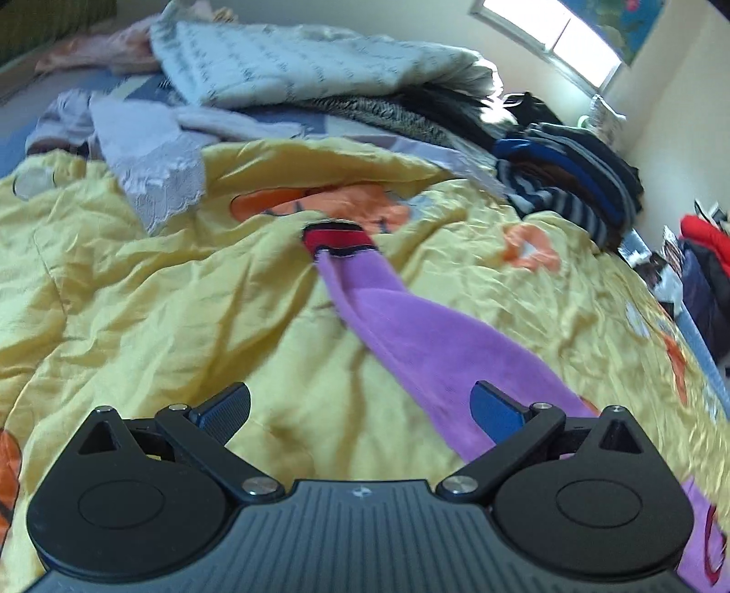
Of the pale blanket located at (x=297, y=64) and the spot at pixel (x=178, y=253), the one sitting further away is the pale blanket located at (x=297, y=64).
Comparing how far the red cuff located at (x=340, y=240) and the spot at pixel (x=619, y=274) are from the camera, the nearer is the red cuff located at (x=340, y=240).
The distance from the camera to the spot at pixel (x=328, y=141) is 298 mm.
